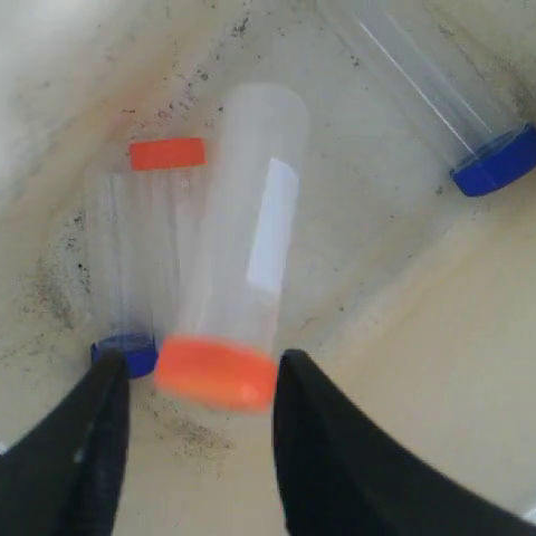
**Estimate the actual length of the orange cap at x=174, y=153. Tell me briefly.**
Looks like 3.6 cm.

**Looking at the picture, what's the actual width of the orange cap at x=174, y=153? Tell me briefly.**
roughly 1.3 cm

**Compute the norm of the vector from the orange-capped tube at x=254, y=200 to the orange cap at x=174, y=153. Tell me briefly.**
Close to 4.6 cm.

